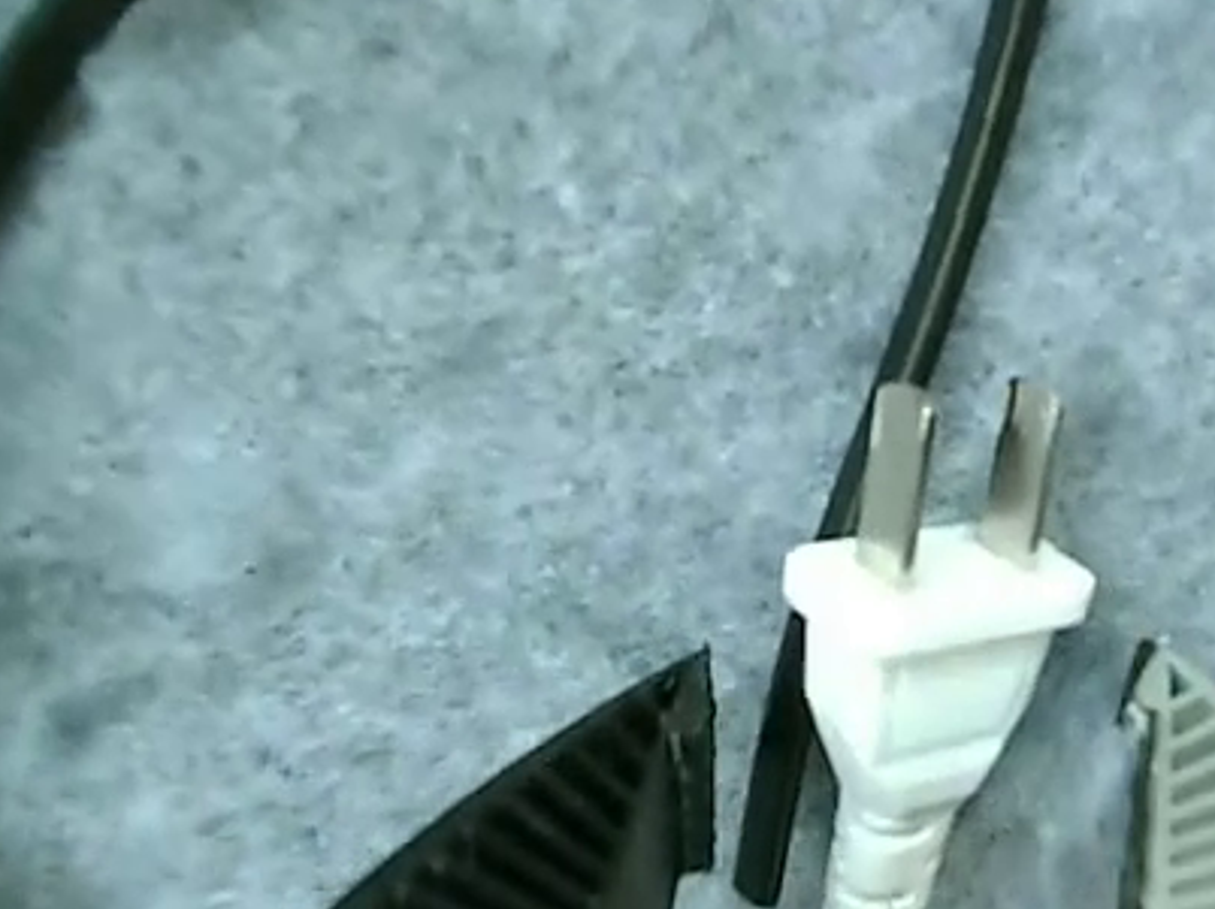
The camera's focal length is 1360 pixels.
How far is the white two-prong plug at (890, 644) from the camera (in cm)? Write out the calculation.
True size ≈ 2.2 cm
Edges: (784, 588), (1022, 714)
Size in the image = √((1022 − 784)² + (714 − 588)²) = 269 px
Depth = focal length × true size / size in the image = 1360 × 2.2 / 269 = 11.1 cm
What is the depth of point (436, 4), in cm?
10.4
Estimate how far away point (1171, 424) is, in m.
0.116
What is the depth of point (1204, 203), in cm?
10.8
